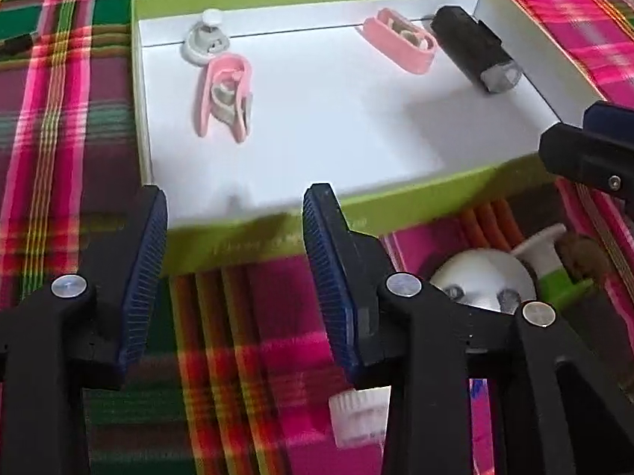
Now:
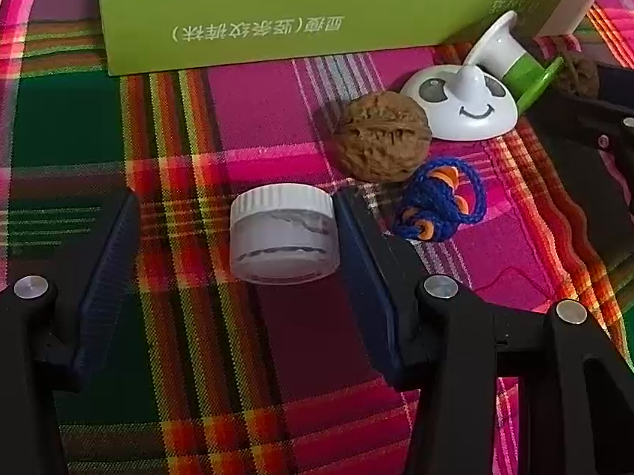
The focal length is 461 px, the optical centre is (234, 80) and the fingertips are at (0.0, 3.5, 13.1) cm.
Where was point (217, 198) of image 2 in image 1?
[256, 383]
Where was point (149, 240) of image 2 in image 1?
[200, 418]
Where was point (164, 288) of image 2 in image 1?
[213, 455]
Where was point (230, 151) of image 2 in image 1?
[267, 343]
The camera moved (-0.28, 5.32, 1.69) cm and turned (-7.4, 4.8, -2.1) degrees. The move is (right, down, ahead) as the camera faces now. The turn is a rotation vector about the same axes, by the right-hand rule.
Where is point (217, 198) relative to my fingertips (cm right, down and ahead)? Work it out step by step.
Match in image 1: (256, 383)
Lens distortion: too large to triangulate
Estimated depth ≈ 13.1 cm
Right of the camera = (x − centre x) × depth ÷ focal length = (217 − 234) × 13.1 ÷ 461 = -0.5 cm
Down from the camera = (y − centre y) × depth ÷ focal length = (198 − 80) × 13.1 ÷ 461 = 3.4 cm
Offset = (right, down, depth) − fingertips = (-0.5, 3.4, 13.1) − (0.0, 3.5, 13.1) = (-0.5, -0.1, 0.0) cm
Would closing now pinch that exact spot? yes
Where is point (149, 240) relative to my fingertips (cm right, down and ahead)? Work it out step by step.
Match in image 1: (200, 418)
Lens distortion: too large to triangulate
Estimated depth ≈ 12.0 cm
Right of the camera ≈ -2.3 cm
Down from the camera ≈ 4.4 cm
Offset = (right, down, depth) − fingertips = (-2.3, 4.4, 12.0) − (0.0, 3.5, 13.1) = (-2.3, 0.9, -1.1) cm
Would closing now pinch that exact spot? maybe
